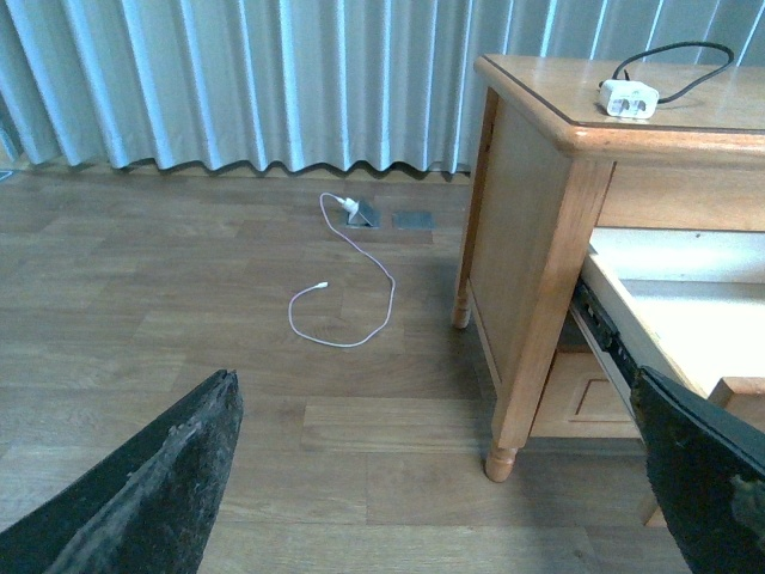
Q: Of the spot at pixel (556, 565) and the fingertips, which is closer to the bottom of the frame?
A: the spot at pixel (556, 565)
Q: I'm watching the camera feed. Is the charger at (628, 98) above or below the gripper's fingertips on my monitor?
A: above
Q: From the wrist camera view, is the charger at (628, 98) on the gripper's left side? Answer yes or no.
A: no
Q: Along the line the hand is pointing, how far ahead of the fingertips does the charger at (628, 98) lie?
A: 34.7 centimetres
